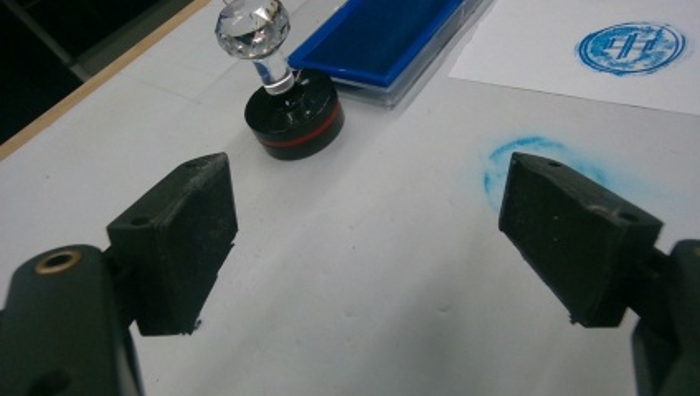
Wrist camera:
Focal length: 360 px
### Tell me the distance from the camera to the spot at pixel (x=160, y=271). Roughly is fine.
7 cm

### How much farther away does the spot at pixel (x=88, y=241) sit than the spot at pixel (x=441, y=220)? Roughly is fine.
6 cm

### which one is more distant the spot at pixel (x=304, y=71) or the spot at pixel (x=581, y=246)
The spot at pixel (x=304, y=71)

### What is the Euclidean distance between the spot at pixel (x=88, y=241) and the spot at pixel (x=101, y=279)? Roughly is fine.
19 cm

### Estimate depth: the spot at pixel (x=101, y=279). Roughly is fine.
6 cm

